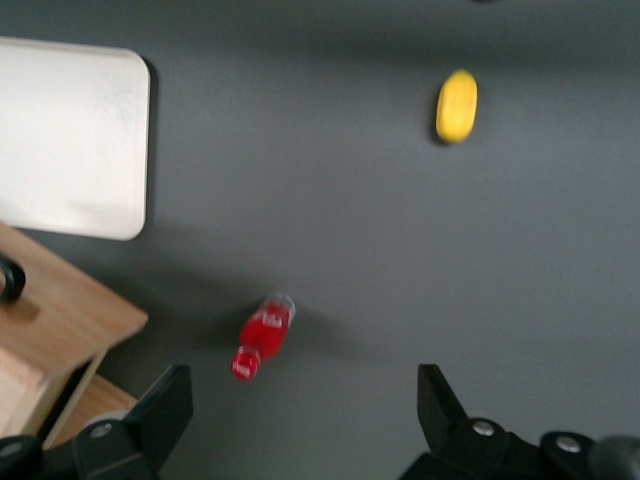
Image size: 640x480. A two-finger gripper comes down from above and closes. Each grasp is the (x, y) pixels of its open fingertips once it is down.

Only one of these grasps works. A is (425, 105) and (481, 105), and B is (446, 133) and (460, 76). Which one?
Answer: A

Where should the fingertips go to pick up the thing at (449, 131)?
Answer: [[428, 106], [477, 109]]

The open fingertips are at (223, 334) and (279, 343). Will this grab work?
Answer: No

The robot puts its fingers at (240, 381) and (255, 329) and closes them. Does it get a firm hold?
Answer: Yes

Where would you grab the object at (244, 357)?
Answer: [[222, 352], [277, 359]]

